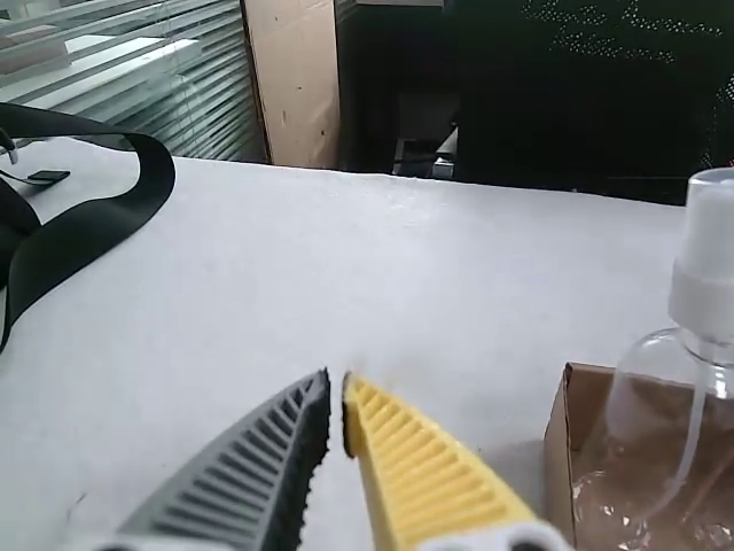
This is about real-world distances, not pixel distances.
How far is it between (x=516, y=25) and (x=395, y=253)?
0.828 feet

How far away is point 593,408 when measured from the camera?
0.209 metres

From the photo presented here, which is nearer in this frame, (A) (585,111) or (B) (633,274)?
(B) (633,274)

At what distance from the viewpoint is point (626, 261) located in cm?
34.1

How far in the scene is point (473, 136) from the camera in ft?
1.701

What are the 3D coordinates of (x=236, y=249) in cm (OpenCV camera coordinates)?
(-8.0, -1.3, 33.8)

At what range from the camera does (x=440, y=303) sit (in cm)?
30.3

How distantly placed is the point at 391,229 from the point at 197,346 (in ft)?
0.492

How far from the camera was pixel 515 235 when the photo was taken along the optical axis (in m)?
0.355

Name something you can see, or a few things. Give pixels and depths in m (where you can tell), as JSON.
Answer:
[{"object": "black strap", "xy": [80, 219], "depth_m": 0.323}, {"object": "box", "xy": [568, 460]}]

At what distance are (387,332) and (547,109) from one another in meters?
0.309

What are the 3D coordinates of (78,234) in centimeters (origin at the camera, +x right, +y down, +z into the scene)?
(-17.1, -2.2, 31.9)

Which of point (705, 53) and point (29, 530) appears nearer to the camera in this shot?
point (29, 530)

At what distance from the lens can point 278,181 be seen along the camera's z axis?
39.3 cm

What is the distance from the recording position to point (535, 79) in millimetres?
469

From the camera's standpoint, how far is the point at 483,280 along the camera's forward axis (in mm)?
319

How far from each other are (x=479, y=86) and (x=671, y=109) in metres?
0.165
